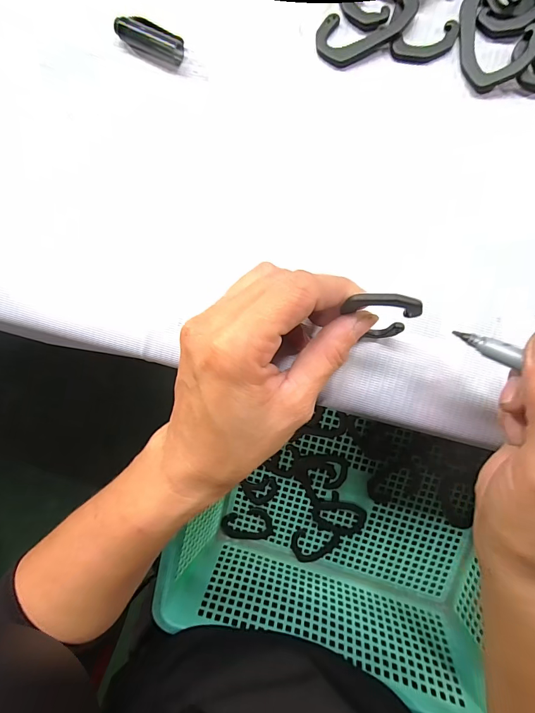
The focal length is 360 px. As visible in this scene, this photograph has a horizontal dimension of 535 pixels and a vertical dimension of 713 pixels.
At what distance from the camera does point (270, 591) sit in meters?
0.341

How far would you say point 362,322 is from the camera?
0.164 m

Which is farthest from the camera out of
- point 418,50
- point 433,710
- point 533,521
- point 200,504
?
point 433,710

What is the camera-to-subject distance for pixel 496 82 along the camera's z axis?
0.618ft

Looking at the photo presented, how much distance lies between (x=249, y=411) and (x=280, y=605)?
274 mm

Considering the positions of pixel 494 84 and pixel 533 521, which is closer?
pixel 533 521

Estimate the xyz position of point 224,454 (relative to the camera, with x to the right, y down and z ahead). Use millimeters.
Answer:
(-19, 43, 156)

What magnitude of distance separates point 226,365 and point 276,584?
304 mm

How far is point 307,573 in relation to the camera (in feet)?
1.216

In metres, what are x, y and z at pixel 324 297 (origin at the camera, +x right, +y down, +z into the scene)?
(0.023, -0.024, 0.149)

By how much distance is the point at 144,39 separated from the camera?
0.660ft

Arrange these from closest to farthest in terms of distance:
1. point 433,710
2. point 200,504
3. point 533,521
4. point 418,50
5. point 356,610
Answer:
point 533,521, point 200,504, point 418,50, point 433,710, point 356,610

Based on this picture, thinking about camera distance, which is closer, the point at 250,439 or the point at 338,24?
the point at 250,439

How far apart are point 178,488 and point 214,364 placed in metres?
0.070

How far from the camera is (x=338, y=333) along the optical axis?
162 millimetres

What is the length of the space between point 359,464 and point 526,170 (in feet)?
0.887

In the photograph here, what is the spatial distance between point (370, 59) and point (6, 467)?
133.1 cm

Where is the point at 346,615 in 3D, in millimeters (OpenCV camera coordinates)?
(73, 239, 333)

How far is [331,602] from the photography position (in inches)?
13.54

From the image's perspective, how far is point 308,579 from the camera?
36.4cm

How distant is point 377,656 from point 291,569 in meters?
0.101

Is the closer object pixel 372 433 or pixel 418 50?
pixel 418 50

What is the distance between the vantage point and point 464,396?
198 mm
